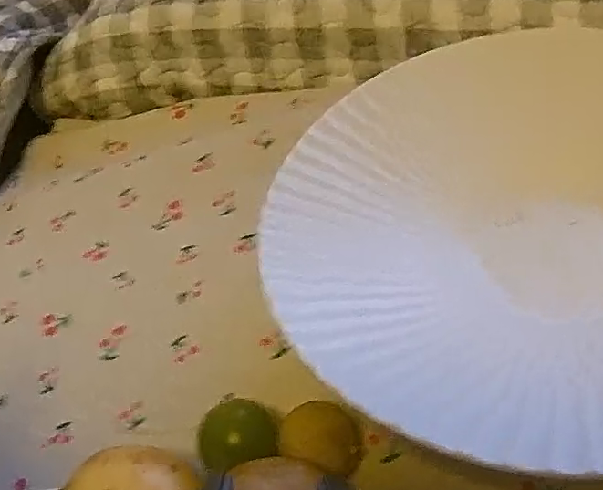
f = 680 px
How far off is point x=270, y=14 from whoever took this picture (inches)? ~14.3 inches
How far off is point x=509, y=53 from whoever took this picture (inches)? ~11.2 inches
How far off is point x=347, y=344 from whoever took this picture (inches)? ~7.9 inches
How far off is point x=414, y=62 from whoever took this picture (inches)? ~11.5 inches
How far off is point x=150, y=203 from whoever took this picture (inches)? ~13.6 inches
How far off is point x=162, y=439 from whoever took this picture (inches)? ~9.4 inches
